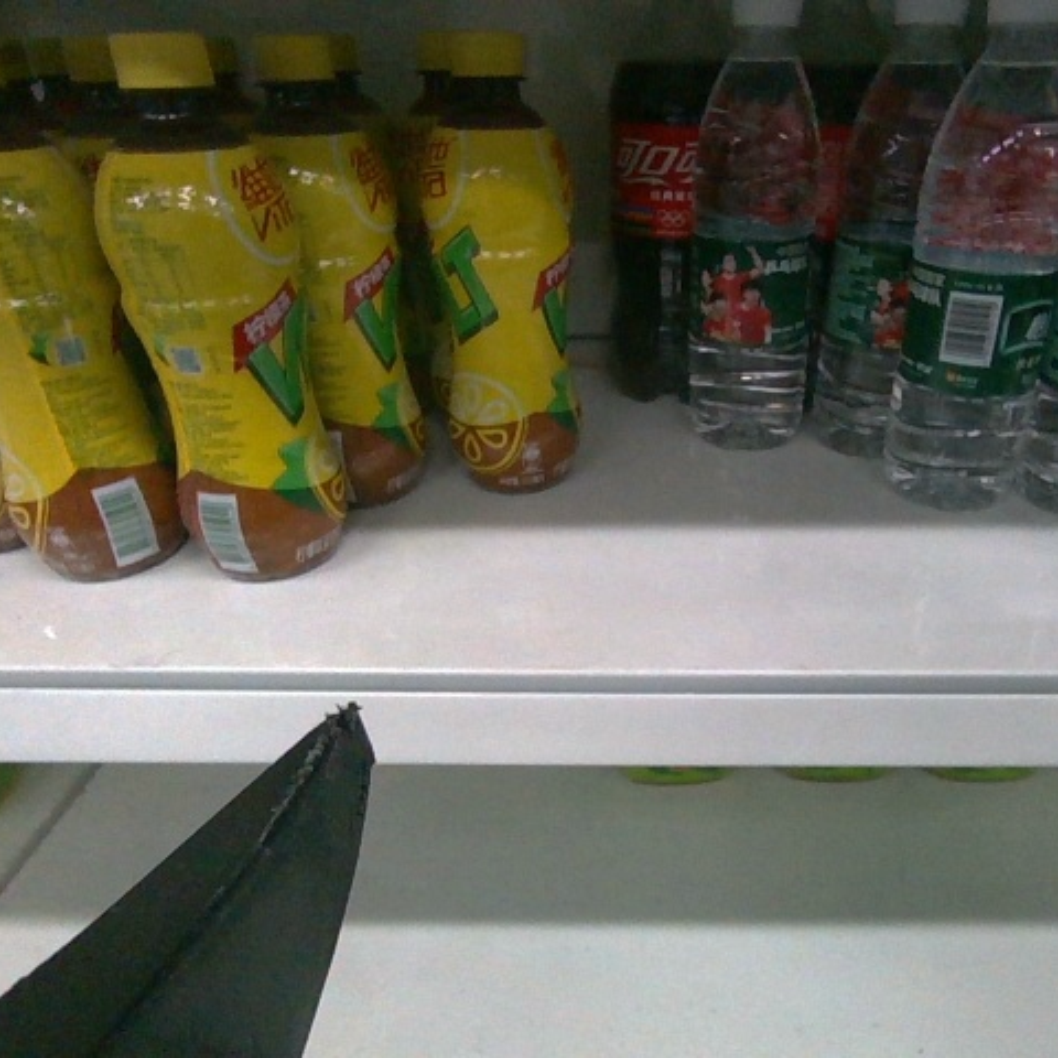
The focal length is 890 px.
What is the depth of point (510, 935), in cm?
51.8
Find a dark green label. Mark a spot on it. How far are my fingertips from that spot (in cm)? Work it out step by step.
Where the fingertips would meet: pixel (721, 754), depth ≈ 10.0 cm
Dark green label: pixel (977, 325), depth ≈ 38.5 cm
Forward = object depth − fingertip depth = 38.5 − 10.0 = 28.5 cm
Right of the fingertips ≈ 13.7 cm
Down from the fingertips ≈ -12.4 cm
Total distance = √(forward² + right² + down²) = √(28.5² + 13.7² + (-12.4)²) = 34.0 cm
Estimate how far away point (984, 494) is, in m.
0.432
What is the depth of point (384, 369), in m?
0.412
